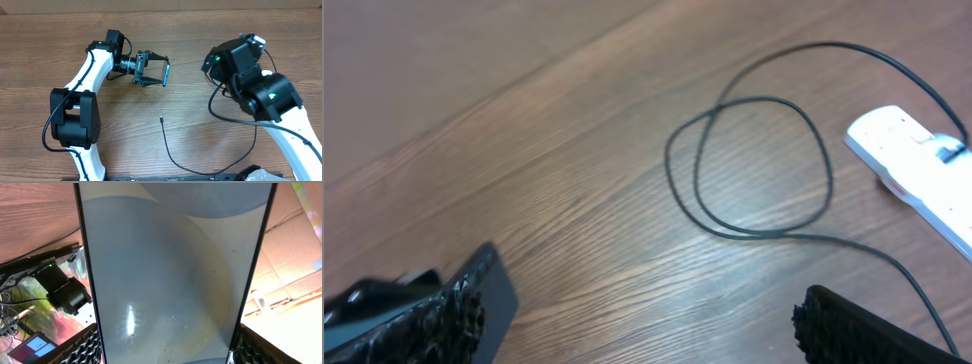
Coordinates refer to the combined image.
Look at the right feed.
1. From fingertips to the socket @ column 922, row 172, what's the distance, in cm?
34.6 centimeters.
